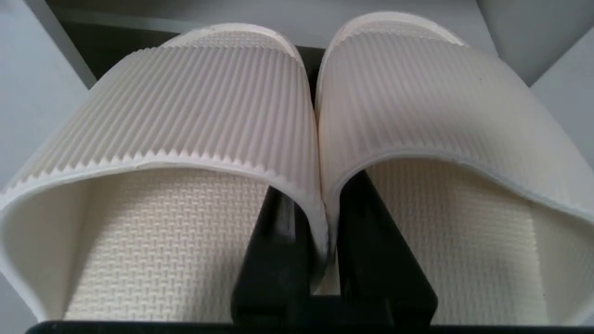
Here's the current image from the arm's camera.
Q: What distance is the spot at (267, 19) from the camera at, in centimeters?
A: About 22.8 centimeters from the camera.
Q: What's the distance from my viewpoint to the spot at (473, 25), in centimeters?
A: Around 25.9 centimeters.
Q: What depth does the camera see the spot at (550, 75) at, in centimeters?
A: Close to 17.3 centimeters.
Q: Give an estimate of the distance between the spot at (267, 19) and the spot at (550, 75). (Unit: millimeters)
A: ~186 millimeters
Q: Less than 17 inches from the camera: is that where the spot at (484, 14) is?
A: yep
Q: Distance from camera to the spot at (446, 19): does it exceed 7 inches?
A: yep
